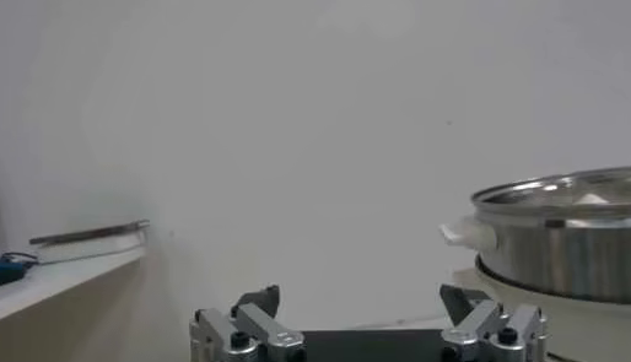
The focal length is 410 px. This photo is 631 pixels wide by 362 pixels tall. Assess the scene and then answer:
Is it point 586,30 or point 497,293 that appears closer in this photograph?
point 497,293

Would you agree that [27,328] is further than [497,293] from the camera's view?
Yes

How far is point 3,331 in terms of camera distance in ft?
2.36

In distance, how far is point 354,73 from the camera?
2.180 ft

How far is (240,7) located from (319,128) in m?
0.23

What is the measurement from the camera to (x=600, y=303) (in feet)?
0.91

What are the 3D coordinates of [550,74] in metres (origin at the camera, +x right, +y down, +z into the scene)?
(0.382, -0.173, 0.643)

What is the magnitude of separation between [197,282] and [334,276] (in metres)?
0.24

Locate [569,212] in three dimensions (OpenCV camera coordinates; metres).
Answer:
(0.191, 0.024, 0.293)

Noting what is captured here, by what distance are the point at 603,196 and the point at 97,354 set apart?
824mm

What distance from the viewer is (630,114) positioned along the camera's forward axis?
2.090ft

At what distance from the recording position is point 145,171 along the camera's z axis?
69.5 centimetres

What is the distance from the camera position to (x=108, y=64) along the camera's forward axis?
27.24 inches

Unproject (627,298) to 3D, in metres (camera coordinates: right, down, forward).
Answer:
(0.218, 0.082, 0.265)

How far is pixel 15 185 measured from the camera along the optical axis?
0.71 metres

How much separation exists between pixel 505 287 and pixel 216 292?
0.50 meters

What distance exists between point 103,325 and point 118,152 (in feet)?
0.99

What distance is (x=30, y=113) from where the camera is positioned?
705 millimetres

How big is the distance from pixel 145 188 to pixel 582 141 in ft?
2.40

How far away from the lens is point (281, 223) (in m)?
0.68
